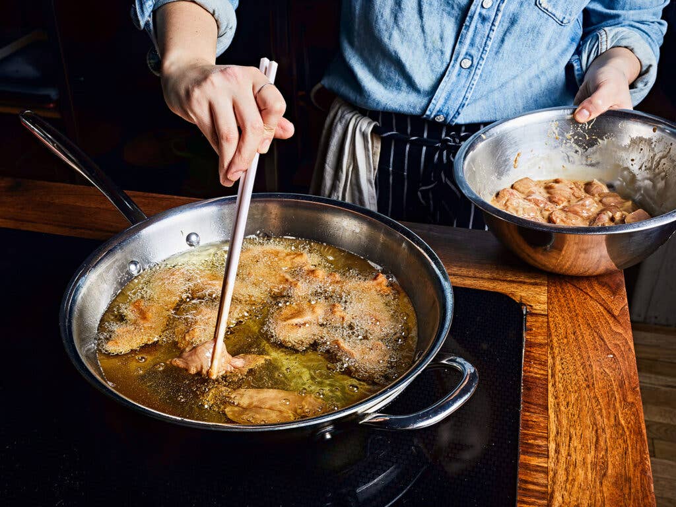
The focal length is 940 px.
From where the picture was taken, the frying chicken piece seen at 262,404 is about 0.751 meters away.
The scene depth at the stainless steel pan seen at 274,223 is 0.940 meters.
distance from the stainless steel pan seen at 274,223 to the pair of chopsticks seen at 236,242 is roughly 0.182 meters
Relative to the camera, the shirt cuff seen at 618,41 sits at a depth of 1.046 meters.
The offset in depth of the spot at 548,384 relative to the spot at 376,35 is -0.241 meters.
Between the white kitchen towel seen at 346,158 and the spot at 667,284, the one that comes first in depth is the white kitchen towel seen at 346,158.
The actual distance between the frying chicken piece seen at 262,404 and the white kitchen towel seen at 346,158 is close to 0.465 meters.
